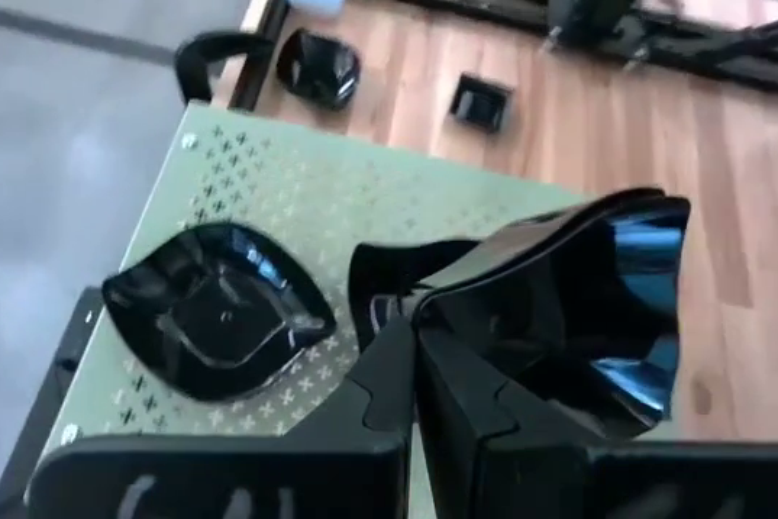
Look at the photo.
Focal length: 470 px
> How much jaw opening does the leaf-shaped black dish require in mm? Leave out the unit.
84
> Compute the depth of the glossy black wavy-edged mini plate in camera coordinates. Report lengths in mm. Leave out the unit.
132
